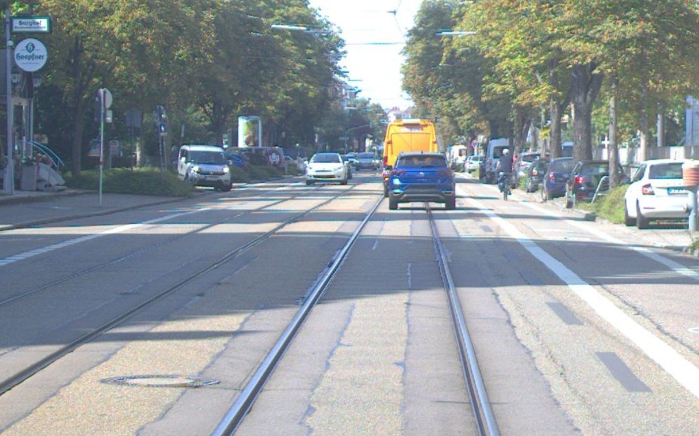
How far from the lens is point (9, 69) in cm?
7215

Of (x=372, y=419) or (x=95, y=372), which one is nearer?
(x=372, y=419)

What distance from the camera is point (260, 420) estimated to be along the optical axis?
1385cm

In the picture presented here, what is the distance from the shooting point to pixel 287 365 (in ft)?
56.2

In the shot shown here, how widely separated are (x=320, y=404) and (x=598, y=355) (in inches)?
167

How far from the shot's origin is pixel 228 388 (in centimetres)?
1544

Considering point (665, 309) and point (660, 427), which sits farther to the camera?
point (665, 309)

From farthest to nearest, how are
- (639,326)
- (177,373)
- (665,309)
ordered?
(665,309) > (639,326) > (177,373)

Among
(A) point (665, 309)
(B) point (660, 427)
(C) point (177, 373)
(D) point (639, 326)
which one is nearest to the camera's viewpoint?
(B) point (660, 427)

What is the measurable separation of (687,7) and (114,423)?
42126mm

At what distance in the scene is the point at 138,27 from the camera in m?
80.1

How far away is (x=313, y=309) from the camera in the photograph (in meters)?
22.8

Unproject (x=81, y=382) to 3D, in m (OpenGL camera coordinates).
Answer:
(-1.78, -1.09, -15.73)

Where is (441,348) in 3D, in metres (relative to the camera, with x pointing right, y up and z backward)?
(0.73, -1.04, -18.69)

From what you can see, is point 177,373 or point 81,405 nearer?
point 81,405

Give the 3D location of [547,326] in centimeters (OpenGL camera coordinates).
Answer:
(180, -98, -2128)

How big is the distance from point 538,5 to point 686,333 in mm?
53448

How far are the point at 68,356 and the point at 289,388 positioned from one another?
106 inches

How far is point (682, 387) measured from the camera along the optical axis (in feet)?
52.0

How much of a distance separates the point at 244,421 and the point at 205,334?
20.1 ft

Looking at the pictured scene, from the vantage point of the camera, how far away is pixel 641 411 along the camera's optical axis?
14.3 m

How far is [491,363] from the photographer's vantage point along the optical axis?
17312mm

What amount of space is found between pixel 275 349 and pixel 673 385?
3713 millimetres
